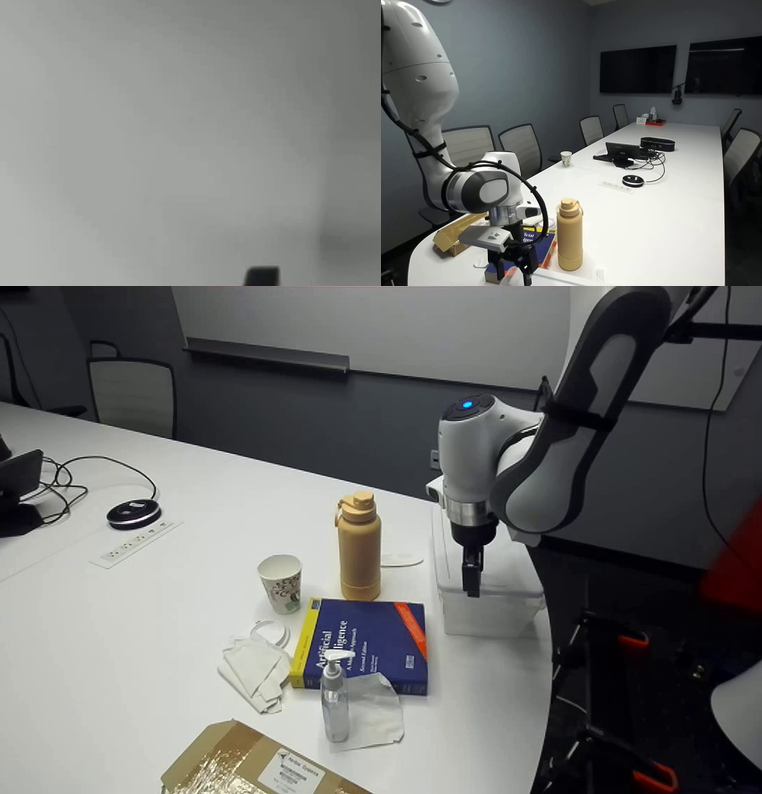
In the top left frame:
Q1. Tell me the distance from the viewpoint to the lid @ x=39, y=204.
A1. In this image, the depth of the lid @ x=39, y=204 is roughly 0.203 meters.

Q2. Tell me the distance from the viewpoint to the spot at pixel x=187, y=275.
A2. In this image, the depth of the spot at pixel x=187, y=275 is roughly 0.188 meters.

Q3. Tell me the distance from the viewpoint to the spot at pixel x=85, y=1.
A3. In this image, the depth of the spot at pixel x=85, y=1 is roughly 0.193 meters.

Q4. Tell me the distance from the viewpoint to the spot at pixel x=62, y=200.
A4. In this image, the depth of the spot at pixel x=62, y=200 is roughly 0.201 meters.

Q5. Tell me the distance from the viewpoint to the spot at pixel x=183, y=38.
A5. In this image, the depth of the spot at pixel x=183, y=38 is roughly 0.184 meters.

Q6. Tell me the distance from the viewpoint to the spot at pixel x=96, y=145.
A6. In this image, the depth of the spot at pixel x=96, y=145 is roughly 0.196 meters.

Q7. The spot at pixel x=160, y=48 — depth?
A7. Measured from the camera, the spot at pixel x=160, y=48 is 0.187 meters away.

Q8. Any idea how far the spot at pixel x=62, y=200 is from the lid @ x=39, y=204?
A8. Straight-line distance, the spot at pixel x=62, y=200 to the lid @ x=39, y=204: 0.007 meters.

